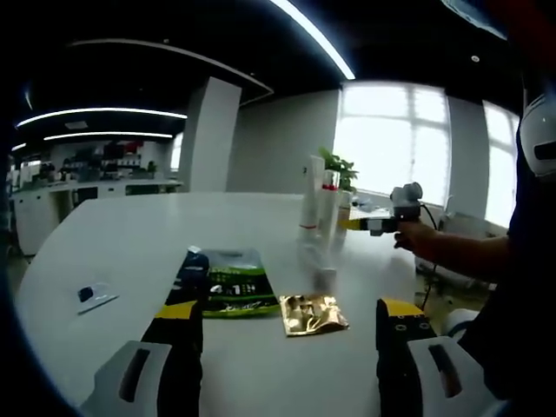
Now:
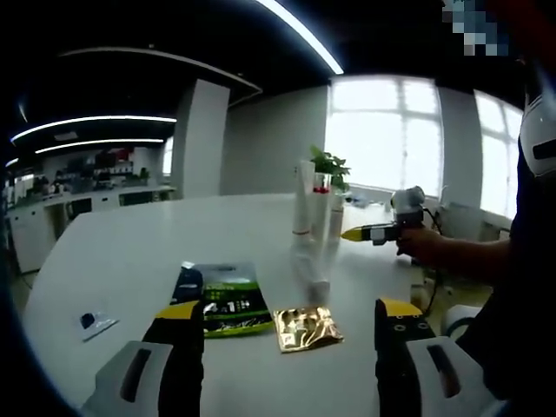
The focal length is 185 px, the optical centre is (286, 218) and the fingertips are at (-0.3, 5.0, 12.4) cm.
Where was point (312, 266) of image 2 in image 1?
[318, 255]
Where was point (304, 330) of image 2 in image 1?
[310, 315]
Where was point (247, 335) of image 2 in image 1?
[252, 317]
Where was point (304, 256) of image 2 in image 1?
[311, 246]
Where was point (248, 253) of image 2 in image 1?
[253, 242]
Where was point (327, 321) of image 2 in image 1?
[333, 309]
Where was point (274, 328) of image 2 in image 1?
[279, 312]
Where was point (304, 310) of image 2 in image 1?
[310, 297]
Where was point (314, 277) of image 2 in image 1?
[321, 265]
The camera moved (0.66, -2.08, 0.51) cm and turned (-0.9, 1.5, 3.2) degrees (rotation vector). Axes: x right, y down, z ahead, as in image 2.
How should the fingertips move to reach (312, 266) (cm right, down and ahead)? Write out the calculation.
In image 1: (318, 255)
Lens distortion: small
With the camera's turn undone = (318, 255) rotated by (0.9, -1.5, -3.2) degrees = (315, 250)
Disparity in y = 250 - 266 = -16 px
Pixels from centre = 250 - 218 = 32 px
Depth = (focal length × move down - pixels from centre × move ahead) / disparity = (185 × (-2.08) - 32 × 0.51) / (-16) = (-384.8 - 16.32) / (-16) = -401.12 / (-16) = 25.1 cm
Right of the camera = (x - centre x) × depth / focal length = (312 - 286) × 25.1 / 185 = 3.5 cm
Down from the camera = (y - centre y) × depth / focal length = (266 - 218) × 25.1 / 185 = 6.5 cm
Offset = (right, down, depth) - fingertips = (3.5, 6.5, 25.1) - (-0.3, 5.0, 12.4) = (3.8, 1.5, 12.7) cm
If I closed now, would that point be between the fingertips? no
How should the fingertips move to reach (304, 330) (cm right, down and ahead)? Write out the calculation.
In image 1: (310, 315)
Lens distortion: too large to triangulate
Depth by eye ≈ 16.3 cm
Right of the camera ≈ 1.8 cm
Down from the camera ≈ 11.4 cm
Offset = (right, down, depth) - fingertips = (1.8, 11.4, 16.3) - (-0.3, 5.0, 12.4) = (2.1, 6.4, 3.9) cm
If I closed now, would that point be between the fingertips? no
